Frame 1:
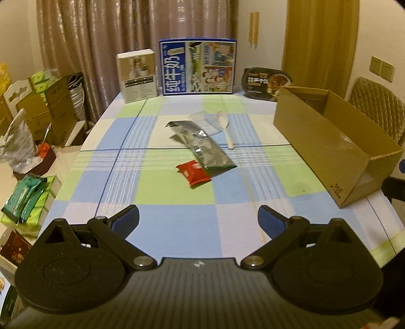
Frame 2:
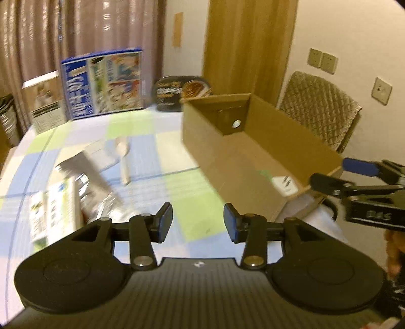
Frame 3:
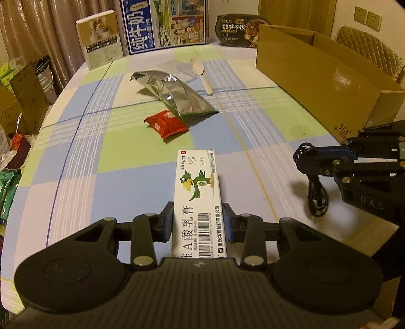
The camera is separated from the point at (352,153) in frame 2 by sixty-four centimetres.
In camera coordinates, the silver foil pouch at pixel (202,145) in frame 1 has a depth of thirty-eight centimetres.
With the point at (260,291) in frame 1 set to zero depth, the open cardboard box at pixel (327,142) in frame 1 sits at twenty-eight centimetres.
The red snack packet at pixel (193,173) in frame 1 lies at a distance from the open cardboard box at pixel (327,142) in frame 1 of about twenty-eight centimetres.
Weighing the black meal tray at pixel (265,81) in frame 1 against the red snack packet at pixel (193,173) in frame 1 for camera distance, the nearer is the red snack packet.
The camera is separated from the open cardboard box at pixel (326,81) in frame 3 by twenty-five centimetres.
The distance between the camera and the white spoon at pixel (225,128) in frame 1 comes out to fifty-two centimetres.
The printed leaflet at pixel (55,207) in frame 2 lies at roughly twenty-five centimetres from the camera.
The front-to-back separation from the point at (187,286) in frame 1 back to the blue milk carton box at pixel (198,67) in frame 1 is fifty-nine centimetres.
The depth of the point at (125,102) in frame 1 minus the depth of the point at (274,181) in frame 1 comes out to twenty-eight centimetres.
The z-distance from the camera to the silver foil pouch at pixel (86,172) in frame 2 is thirty-two centimetres.
